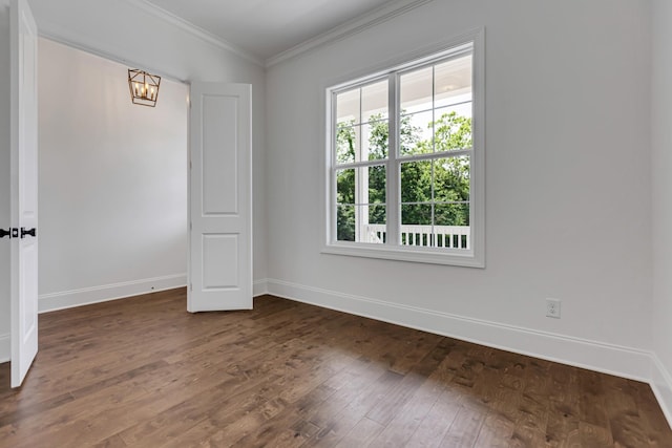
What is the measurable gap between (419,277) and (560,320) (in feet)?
3.47

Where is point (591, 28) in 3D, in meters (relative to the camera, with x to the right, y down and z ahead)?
(1.67, -1.27, 2.19)

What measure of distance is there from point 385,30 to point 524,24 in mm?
1211

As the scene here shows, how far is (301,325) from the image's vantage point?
120 inches

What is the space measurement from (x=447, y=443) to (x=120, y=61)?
12.4 feet

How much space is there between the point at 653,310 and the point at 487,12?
2.34 m

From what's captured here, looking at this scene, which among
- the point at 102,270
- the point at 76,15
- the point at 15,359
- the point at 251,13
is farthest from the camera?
the point at 102,270

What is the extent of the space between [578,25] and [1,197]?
405 cm

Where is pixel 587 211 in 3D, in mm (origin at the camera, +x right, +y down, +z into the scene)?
(1658, -83, 2211)

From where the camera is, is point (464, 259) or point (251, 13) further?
point (251, 13)

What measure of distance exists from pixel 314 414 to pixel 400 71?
290 centimetres

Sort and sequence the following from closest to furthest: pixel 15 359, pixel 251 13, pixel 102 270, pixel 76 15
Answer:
pixel 15 359 < pixel 76 15 < pixel 251 13 < pixel 102 270

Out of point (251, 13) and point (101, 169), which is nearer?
point (251, 13)

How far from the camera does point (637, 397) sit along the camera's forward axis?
187 cm

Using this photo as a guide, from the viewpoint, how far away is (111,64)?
13.4 feet

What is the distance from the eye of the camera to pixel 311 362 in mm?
2297

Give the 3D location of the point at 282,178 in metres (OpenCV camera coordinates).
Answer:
(-0.64, -0.55, 4.07)

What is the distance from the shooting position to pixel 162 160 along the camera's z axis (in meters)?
4.67

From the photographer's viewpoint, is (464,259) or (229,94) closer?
(464,259)

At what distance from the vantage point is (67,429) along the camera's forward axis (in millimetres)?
1566

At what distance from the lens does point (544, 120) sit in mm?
2354

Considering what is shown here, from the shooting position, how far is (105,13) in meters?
2.87

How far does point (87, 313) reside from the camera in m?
3.48
